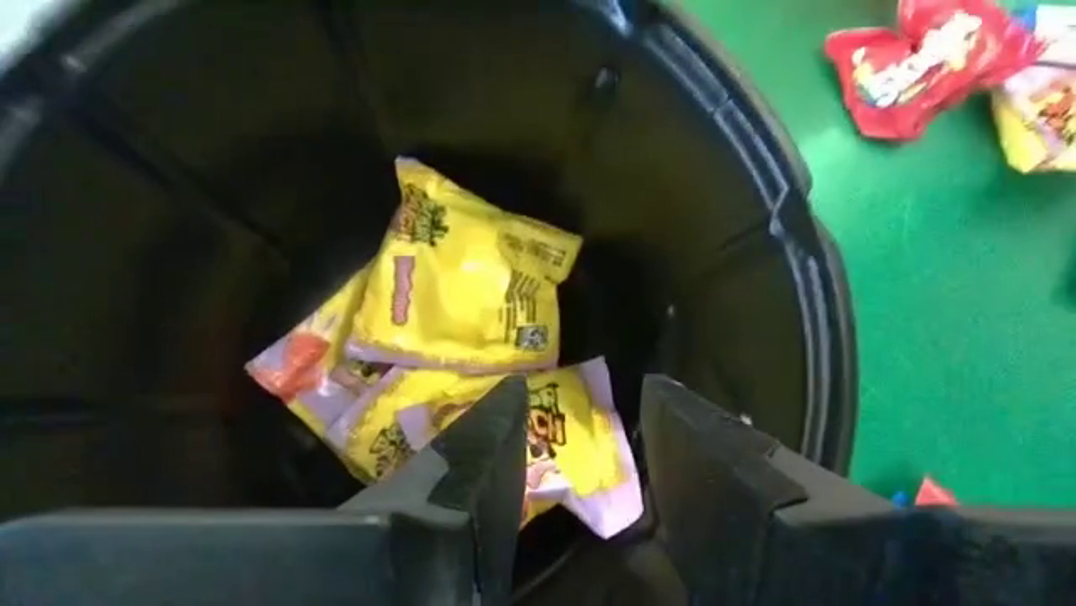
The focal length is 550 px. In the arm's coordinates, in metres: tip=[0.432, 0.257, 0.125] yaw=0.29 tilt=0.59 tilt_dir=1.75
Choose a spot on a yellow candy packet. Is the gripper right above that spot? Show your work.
Yellow candy packet: at (473, 263)
Spot straight below the gripper: (560, 416)
Offset right in the picture ≈ -0.029 m
Offset up in the picture ≈ 0.054 m
Picture right, in the arm's axes = (cos(yaw), sin(yaw)) = (cos(0.29), sin(0.29)) = (0.958, 0.286)
Picture up, in the arm's axes = (-sin(yaw), cos(yaw)) = (-0.286, 0.958)
Move = offset right × picture right + offset up × picture up = -0.029 × (0.958, 0.286) + 0.054 × (-0.286, 0.958) = (-0.043, 0.043) m
New position = tip + move = (0.432, 0.257) + (-0.043, 0.043) = (0.389, 0.300) m
Distance to move = √((-0.043)² + 0.043²) = 0.061 m
Lined up (within 0.02 m)? 0.061 ≥ 0.02, so no
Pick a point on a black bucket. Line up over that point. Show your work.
Black bucket: at (210, 120)
Spot straight below the gripper: (560, 416)
Offset right in the picture ≈ -0.094 m
Offset up in the picture ≈ 0.073 m
Picture right, in the arm's axes = (cos(yaw), sin(yaw)) = (cos(0.29), sin(0.29)) = (0.958, 0.286)
Picture up, in the arm's axes = (-sin(yaw), cos(yaw)) = (-0.286, 0.958)
Move = offset right × picture right + offset up × picture up = -0.094 × (0.958, 0.286) + 0.073 × (-0.286, 0.958) = (-0.111, 0.043) m
New position = tip + move = (0.432, 0.257) + (-0.111, 0.043) = (0.321, 0.300) m
Distance to move = √((-0.111)² + 0.043²) = 0.119 m
Already lined up (within 0.02 m)? 0.119 ≥ 0.02, so no
